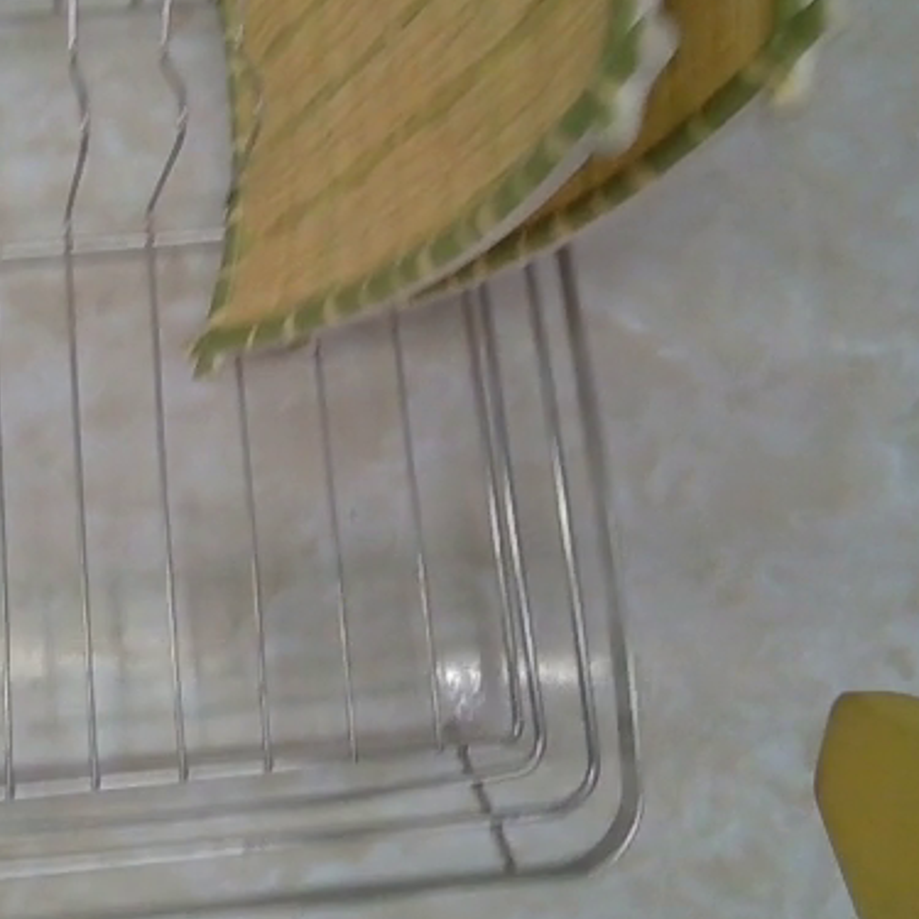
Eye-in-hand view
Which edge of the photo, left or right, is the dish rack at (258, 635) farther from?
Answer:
Right.
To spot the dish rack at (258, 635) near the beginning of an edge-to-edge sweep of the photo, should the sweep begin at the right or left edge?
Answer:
Left.
